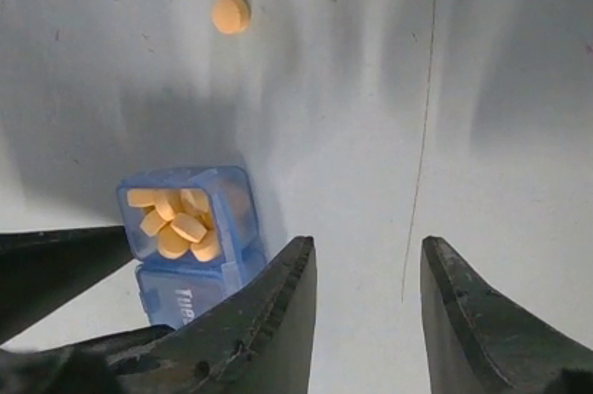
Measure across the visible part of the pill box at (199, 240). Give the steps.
Real size ≈ 4.1 cm
Endpoints: (135, 256), (257, 227)
Size in the image = √((257 - 135)² + (256 - 227)²) = 125 px
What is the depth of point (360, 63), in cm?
16.6
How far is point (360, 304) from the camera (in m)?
0.194
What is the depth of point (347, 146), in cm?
17.7
